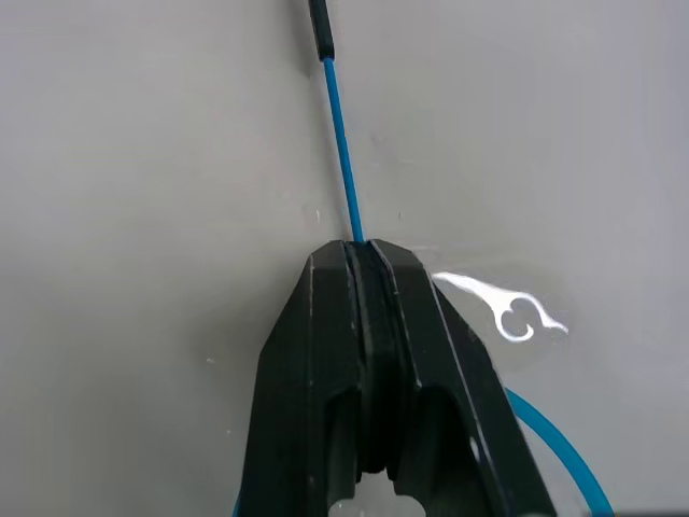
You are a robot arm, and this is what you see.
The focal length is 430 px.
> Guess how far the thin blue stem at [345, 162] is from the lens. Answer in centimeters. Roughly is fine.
About 10cm.
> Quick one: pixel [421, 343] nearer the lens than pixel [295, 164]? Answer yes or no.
Yes.
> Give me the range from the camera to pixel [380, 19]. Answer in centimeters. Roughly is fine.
About 11cm.
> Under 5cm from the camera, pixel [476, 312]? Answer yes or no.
No.
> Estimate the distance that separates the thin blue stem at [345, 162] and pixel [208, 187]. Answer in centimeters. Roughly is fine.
About 3cm.
